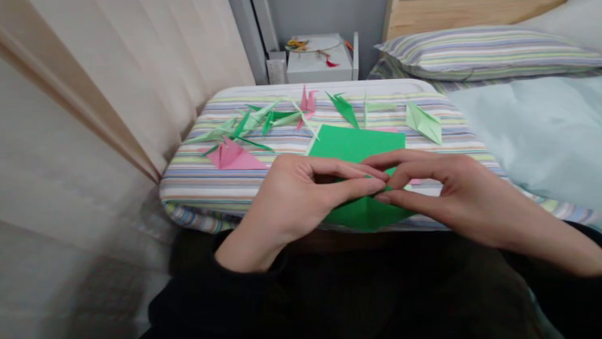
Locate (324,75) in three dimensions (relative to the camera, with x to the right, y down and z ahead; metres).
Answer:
(0.082, -0.428, 0.825)

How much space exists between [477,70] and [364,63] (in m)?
0.836

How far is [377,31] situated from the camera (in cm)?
112.8

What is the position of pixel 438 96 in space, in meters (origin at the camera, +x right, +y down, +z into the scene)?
(0.283, -0.195, 0.488)

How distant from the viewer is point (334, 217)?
24.9 cm

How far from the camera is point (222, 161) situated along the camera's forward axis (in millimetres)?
392

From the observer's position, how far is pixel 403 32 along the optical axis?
1.035 m

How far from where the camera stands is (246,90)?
57.3 centimetres

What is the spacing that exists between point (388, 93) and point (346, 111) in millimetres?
139

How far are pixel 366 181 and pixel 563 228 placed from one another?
0.436 feet

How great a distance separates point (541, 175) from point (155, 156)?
0.676 m

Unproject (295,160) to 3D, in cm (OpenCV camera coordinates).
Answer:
(-0.4, -1.0, 21.5)

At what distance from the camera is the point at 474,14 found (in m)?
0.947

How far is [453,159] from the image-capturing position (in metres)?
0.190

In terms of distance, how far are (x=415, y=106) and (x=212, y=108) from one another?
1.328ft

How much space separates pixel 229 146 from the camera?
393mm

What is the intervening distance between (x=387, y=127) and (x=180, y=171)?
353mm

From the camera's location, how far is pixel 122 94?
31.2 centimetres
